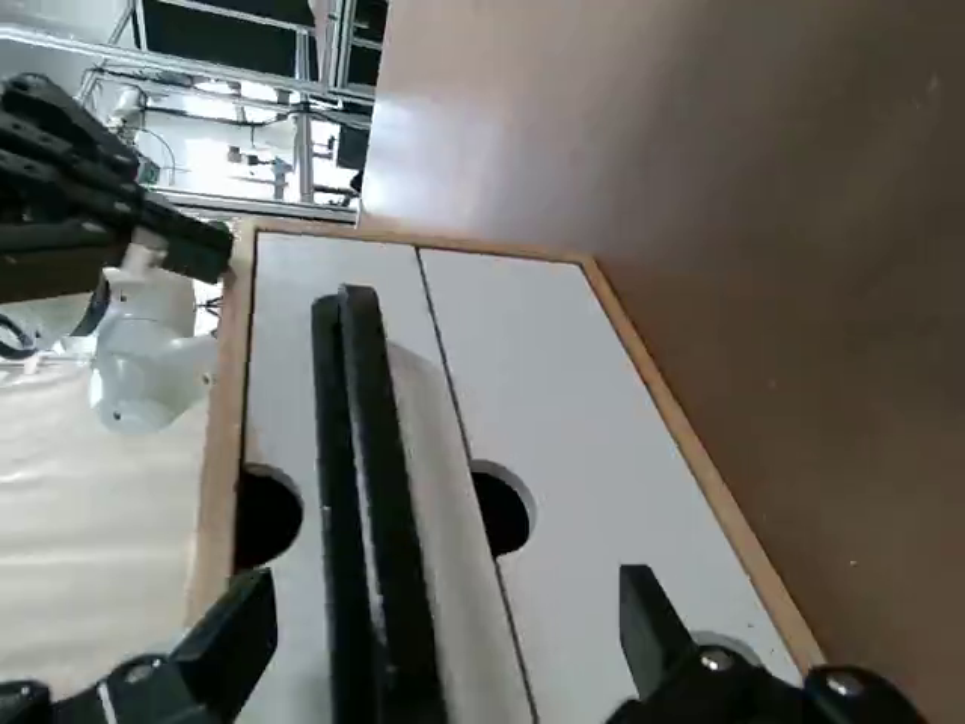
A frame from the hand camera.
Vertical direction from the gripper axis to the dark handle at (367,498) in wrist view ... Up.
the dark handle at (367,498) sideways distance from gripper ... Left 2.5 cm.
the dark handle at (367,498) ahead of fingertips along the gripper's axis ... 1.0 cm.
